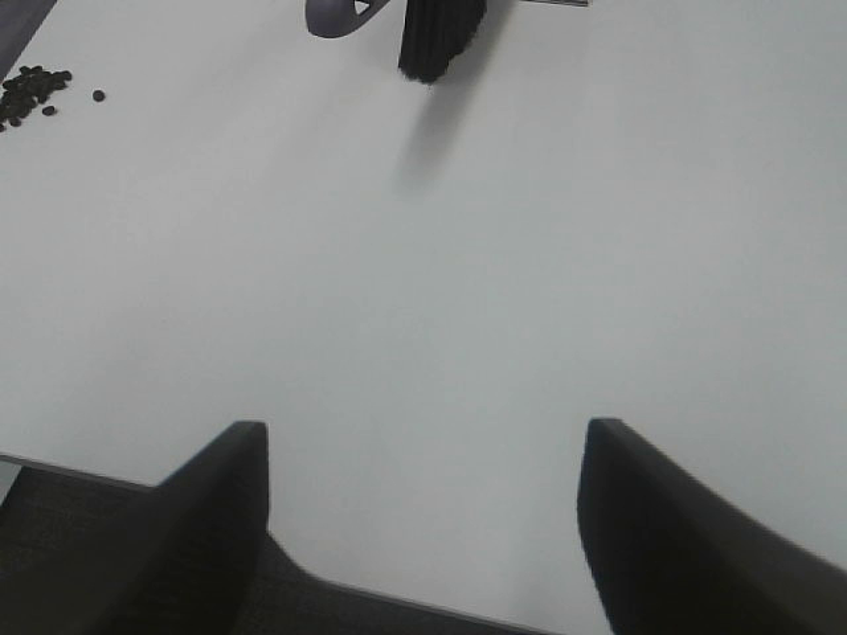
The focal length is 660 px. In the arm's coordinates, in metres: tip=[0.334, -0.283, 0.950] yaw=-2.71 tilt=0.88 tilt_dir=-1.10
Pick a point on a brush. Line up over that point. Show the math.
Brush: pixel (432, 31)
Where the gripper would land: (436, 594)
Offset right in the picture ≈ 0.002 m
Offset up in the picture ≈ 0.380 m
Picture right, in the arm's axes = (cos(yaw), sin(yaw)) = (cos(-2.71), sin(-2.71)) = (-0.908, -0.418)
Picture up, in the arm's axes = (-sin(yaw), cos(yaw)) = (0.418, -0.908)
Move = offset right × picture right + offset up × picture up = 0.002 × (-0.908, -0.418) + 0.380 × (0.418, -0.908) = (0.157, -0.346) m
New position = tip + move = (0.334, -0.283) + (0.157, -0.346) = (0.491, -0.629) m
Length of the move = √(0.157² + (-0.346)²) = 0.380 m
Lined up before the move (within 0.02 m)? 0.380 ≥ 0.02, so no
